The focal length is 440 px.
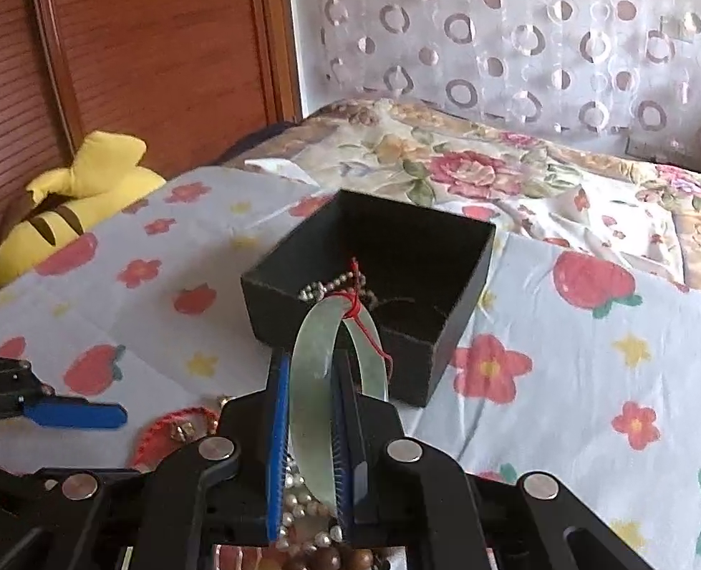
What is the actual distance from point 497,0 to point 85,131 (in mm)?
1729

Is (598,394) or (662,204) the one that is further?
(662,204)

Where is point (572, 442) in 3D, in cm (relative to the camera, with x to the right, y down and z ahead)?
(13.0, 9.2, 22.3)

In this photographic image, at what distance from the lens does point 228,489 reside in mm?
72

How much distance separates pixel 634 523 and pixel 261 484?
21.9cm

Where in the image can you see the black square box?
[447,315]

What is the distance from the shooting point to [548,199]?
95.4 centimetres

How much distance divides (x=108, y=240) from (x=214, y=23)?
0.915m

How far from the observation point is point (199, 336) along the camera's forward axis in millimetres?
306

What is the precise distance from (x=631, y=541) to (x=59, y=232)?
80.3cm

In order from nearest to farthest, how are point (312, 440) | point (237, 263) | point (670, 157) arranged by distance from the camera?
point (312, 440), point (237, 263), point (670, 157)

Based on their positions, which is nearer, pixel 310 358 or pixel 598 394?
pixel 310 358

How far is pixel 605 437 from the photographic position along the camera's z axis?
221mm

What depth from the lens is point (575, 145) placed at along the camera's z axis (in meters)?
1.813

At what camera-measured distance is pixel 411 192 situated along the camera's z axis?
1.002 meters

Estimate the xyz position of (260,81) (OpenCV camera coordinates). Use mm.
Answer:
(-279, -643, 1275)

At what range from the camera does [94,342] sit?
30.0 centimetres

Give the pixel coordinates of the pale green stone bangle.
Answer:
(313, 392)

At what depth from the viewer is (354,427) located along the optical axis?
9.0cm
